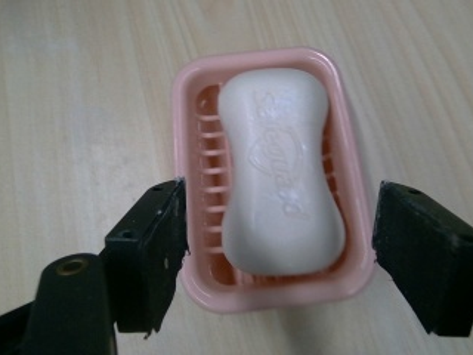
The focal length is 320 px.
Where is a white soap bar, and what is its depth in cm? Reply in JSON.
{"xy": [283, 237], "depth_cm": 12.3}
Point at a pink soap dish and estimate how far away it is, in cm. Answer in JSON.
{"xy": [229, 292], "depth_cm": 13.1}
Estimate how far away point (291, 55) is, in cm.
16.1
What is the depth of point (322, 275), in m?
0.137
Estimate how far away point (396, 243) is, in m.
0.087
